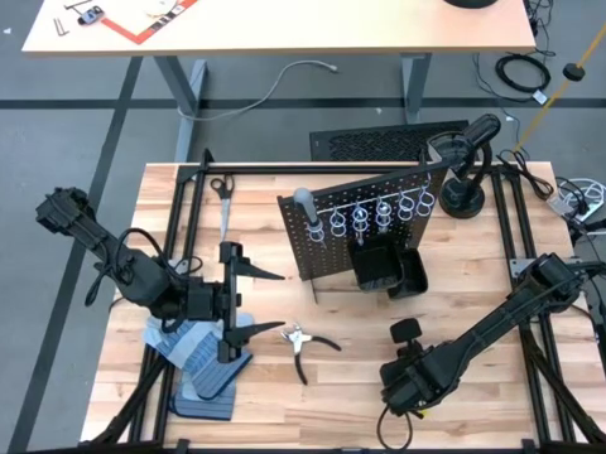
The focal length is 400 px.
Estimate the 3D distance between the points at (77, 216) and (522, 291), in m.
0.738
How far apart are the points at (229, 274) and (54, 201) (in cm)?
38.4
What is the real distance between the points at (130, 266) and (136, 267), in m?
0.012
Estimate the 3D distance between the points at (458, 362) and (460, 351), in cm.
1.8
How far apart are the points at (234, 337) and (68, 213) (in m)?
0.363
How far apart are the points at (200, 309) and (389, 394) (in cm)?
38.8
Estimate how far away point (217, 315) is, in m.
0.594
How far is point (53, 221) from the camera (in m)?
0.666
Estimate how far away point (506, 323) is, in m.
0.640
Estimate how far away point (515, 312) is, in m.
0.635
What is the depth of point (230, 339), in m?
0.593
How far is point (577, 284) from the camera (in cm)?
64.6
